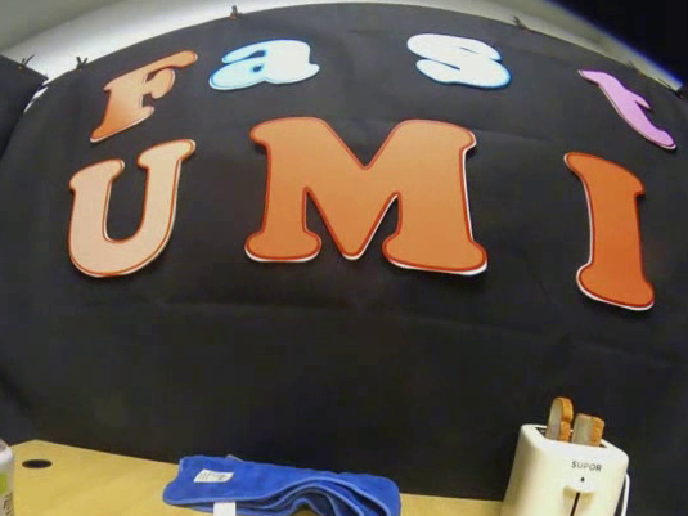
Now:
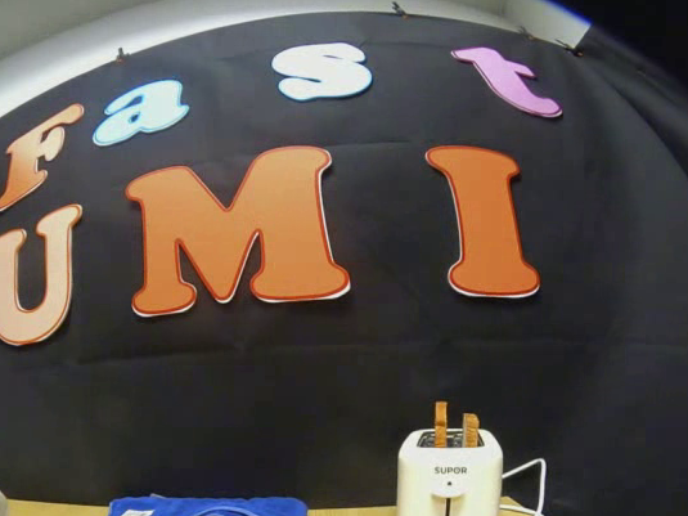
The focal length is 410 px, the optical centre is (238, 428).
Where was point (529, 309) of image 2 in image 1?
[639, 323]
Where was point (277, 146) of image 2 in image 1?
[419, 117]
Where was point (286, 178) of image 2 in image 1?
[429, 148]
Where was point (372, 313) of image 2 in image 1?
[500, 298]
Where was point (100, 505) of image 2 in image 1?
[168, 461]
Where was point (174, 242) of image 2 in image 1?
[302, 190]
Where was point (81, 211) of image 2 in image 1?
[194, 147]
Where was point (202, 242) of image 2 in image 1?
[334, 195]
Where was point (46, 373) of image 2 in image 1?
[126, 310]
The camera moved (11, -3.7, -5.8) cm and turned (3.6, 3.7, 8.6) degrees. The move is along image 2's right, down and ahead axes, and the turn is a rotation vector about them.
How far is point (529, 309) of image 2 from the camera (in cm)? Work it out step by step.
Same point in image 1: (639, 323)
Lens distortion: too large to triangulate
Estimated depth ≈ 46.1 cm
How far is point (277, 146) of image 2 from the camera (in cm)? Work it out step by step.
Same point in image 1: (419, 117)
Lens distortion: too large to triangulate
Estimated depth ≈ 54.4 cm
